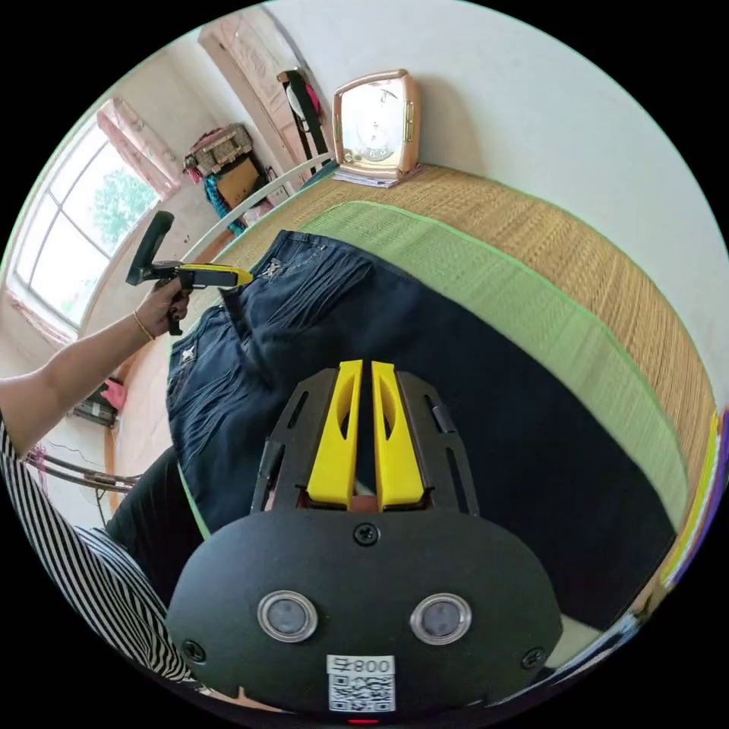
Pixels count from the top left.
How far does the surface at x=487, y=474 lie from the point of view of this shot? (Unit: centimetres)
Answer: It's 16cm away.
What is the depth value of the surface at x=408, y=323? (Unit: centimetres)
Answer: Roughly 24cm.
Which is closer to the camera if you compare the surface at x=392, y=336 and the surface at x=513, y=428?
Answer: That would be the surface at x=513, y=428.
